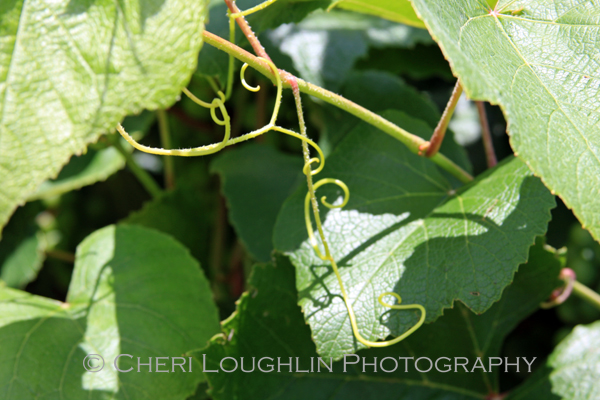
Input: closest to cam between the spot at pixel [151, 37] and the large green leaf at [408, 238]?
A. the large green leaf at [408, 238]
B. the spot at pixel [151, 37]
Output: B.
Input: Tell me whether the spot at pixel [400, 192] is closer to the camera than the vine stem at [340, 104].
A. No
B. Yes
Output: A.
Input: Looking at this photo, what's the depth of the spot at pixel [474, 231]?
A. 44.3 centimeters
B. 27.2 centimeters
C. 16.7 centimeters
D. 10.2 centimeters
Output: B.
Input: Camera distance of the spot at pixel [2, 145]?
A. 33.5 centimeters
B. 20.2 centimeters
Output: B.
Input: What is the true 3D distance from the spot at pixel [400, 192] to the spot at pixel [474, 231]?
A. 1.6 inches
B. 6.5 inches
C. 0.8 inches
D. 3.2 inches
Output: A.
